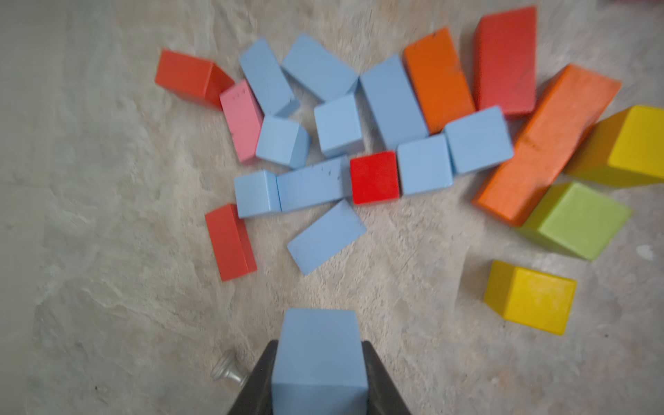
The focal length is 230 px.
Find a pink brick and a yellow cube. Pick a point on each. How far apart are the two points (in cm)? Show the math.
Pink brick: at (240, 107), depth ~ 19.2 cm
Yellow cube: at (531, 297), depth ~ 12.9 cm
Difference across the image ~ 22.4 cm
Depth difference = 19.2 - 12.9 = 6.3 cm
Distance = sqrt(difference across the image**2 + depth difference**2) = sqrt(22.4**2 + 6.3**2) = 23.3 cm
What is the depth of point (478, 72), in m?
0.147
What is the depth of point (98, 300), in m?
0.266
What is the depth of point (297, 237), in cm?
18.2
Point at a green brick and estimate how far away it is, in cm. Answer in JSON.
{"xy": [575, 221], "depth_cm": 12.1}
